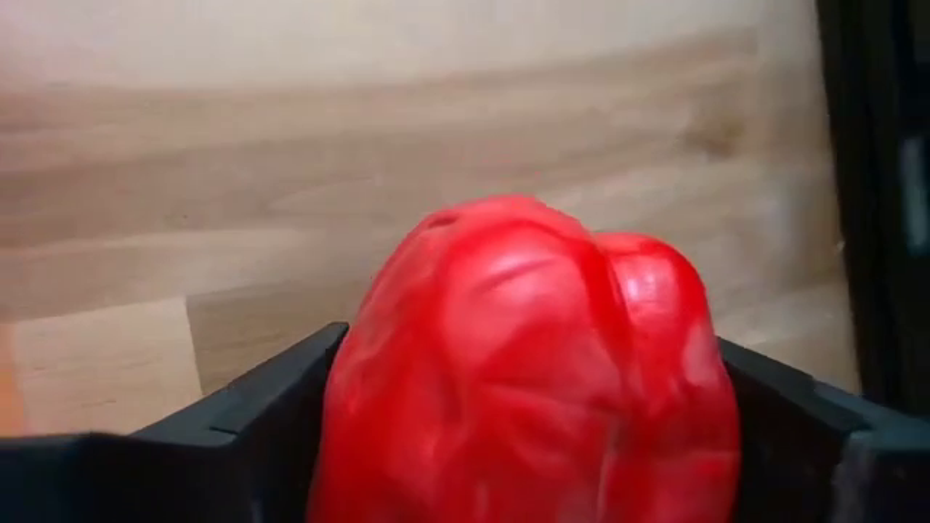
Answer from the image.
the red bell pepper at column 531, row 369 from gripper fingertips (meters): 0.046
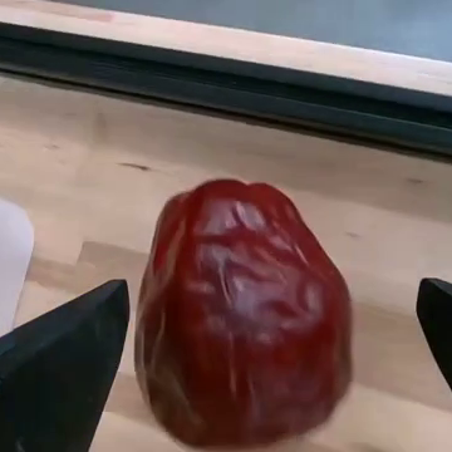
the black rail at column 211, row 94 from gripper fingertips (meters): 0.110
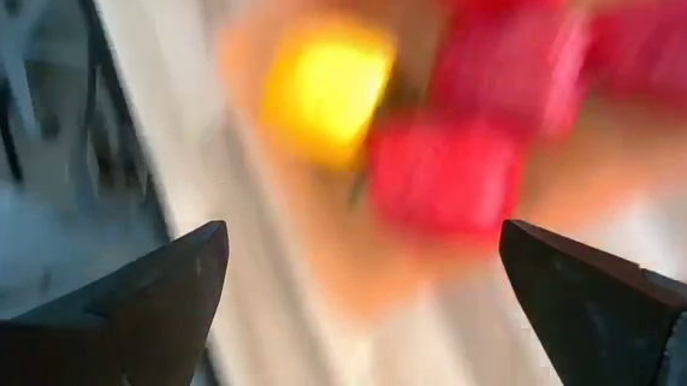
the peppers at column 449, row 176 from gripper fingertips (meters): 0.092
